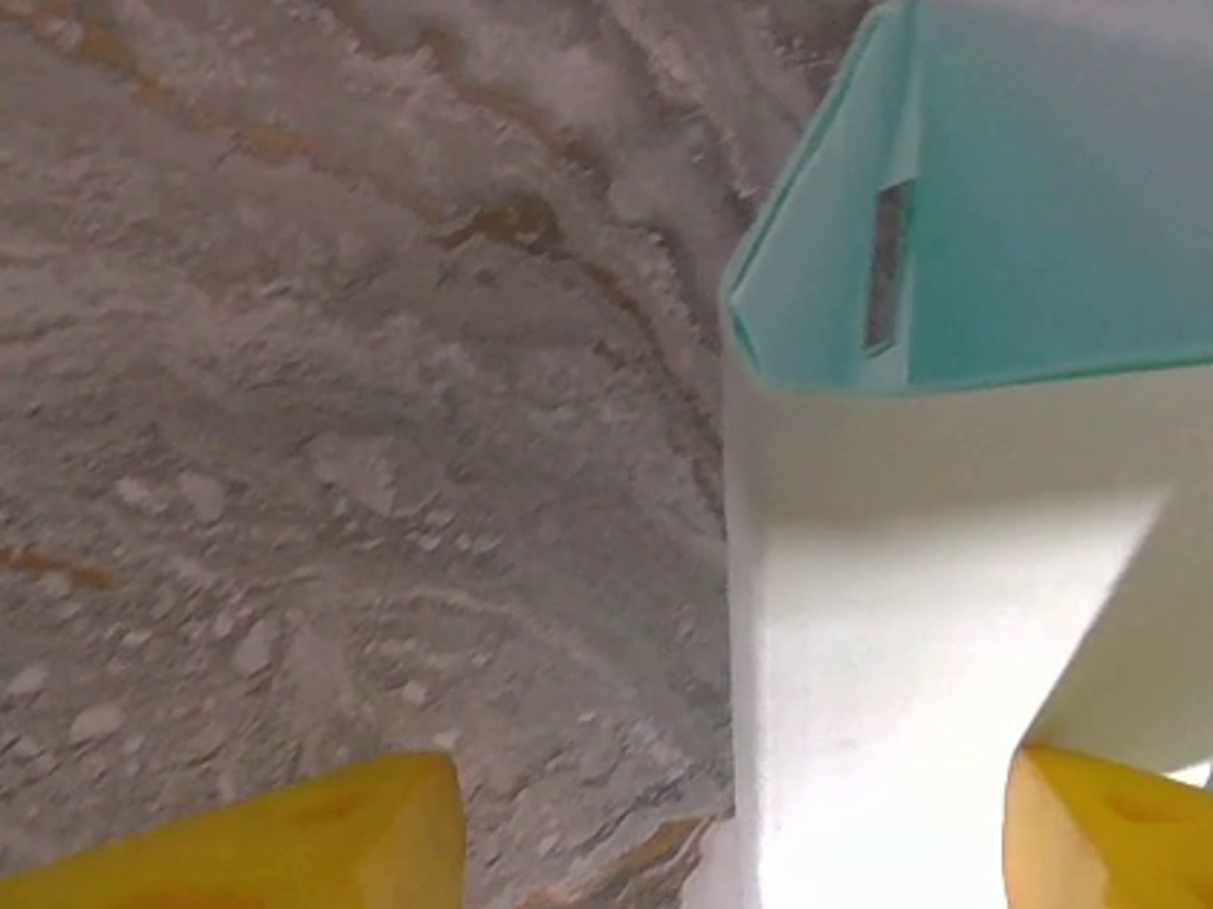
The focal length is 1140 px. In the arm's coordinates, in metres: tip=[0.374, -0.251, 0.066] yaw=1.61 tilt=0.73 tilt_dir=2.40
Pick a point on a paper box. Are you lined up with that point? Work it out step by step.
Paper box: at (933, 739)
Where the gripper would land if lowered straight down: (513, 706)
Gap right in the picture ≈ 0.012 m
Gap up in the picture ≈ 0.008 m, after correcting for the viewing angle (in raw pixels, the point is below the landing spot)
Picture right, in the arm's axes = (cos(yaw), sin(yaw)) = (cos(1.61), sin(1.61)) = (-0.039, 0.999)
Picture up, in the arm's axes = (-sin(yaw), cos(yaw)) = (-0.999, -0.039)
Move = gap right · picture right + gap up · picture up = 0.012 · (-0.039, 0.999) + 0.008 · (-0.999, -0.039) = (-0.008, 0.012) m
Target = tip + move = (0.374, -0.251) + (-0.008, 0.012) = (0.366, -0.239) m
Length of the move = √((-0.008)² + 0.012²) = 0.014 m
Lined up (within 0.02 m)? 0.014 < 0.02, so yes
